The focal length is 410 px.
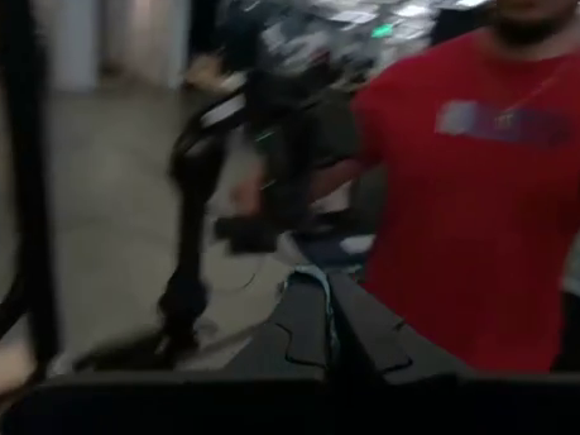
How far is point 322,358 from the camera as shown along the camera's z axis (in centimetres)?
6.4

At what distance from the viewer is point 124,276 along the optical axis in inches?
90.79

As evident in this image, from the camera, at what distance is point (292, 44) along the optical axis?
13.503 feet

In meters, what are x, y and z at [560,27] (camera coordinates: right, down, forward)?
(0.325, -0.229, 0.483)

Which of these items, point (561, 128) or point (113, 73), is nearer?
point (561, 128)

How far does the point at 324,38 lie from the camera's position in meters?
4.002

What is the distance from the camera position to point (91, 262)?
7.788 ft

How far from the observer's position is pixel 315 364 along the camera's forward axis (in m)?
0.062

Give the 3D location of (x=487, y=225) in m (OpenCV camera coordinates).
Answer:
(0.252, 0.011, 0.517)

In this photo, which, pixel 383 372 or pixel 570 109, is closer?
pixel 383 372

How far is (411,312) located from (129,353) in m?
0.532

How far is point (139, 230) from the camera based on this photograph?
275.4 centimetres

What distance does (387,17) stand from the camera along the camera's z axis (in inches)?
148.87

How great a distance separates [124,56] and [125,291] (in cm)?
381.3

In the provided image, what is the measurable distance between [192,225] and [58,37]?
488.3 centimetres

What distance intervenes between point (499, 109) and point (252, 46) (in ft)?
13.832

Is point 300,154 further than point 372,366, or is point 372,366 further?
point 300,154

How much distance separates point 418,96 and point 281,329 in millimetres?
538

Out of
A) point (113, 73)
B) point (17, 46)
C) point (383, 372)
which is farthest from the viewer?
point (113, 73)

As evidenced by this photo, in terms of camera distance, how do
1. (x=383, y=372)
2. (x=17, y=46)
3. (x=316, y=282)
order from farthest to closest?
(x=17, y=46) → (x=316, y=282) → (x=383, y=372)

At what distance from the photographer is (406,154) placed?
55.5cm

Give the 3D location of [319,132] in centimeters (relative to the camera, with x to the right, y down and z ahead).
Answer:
(3.5, -10.1, 48.5)

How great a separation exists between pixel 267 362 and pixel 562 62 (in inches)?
22.43
